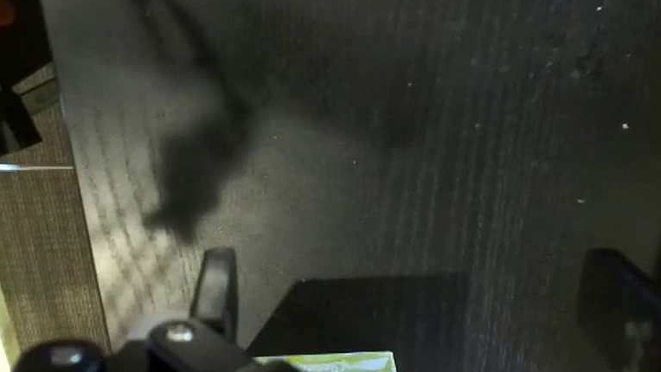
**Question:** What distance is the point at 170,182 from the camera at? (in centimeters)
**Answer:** Around 39.6 centimeters.

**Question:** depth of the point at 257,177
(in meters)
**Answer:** That's 0.400 meters.

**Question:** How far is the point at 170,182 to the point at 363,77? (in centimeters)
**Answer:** Around 13.7 centimeters, point to point.

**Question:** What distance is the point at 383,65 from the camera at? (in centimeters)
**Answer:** Looks like 38.2 centimeters.

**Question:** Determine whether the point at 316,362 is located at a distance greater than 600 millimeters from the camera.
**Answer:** No

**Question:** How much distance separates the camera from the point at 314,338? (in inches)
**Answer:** The point at 314,338 sits about 17.7 inches away.

